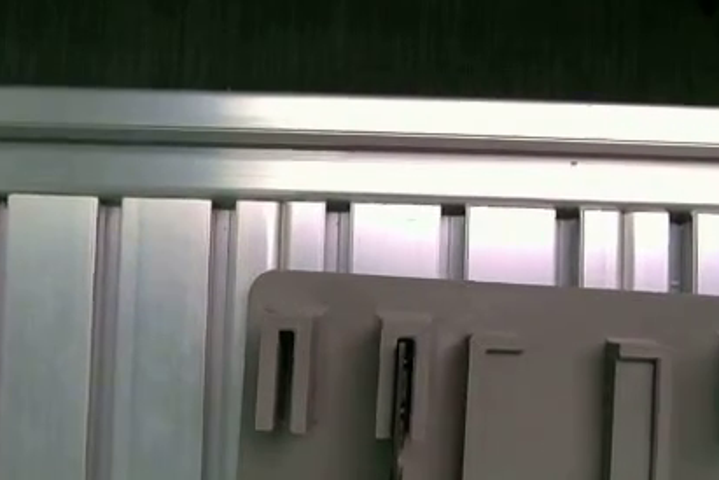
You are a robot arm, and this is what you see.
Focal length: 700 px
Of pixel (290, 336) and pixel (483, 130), pixel (483, 130) is lower.
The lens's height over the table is 24 centimetres.
